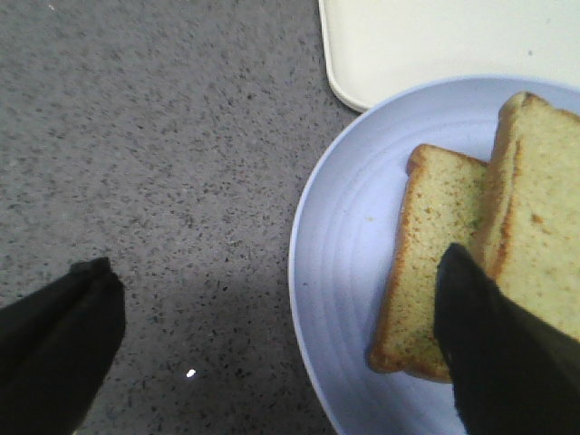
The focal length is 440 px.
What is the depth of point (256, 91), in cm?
28.0
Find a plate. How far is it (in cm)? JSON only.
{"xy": [345, 221], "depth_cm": 22.9}
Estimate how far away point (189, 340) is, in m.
0.21
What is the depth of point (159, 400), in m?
0.20
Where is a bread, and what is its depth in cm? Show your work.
Pixel: (441, 203)
Edges: (408, 371), (450, 152)
Apparent span = √((450 − 408)² + (371 − 152)²) = 223 px
Actual span ≈ 11.0 cm
Distance = focal length × actual span / apparent span = 440 × 11.0 / 223 = 21.7 cm
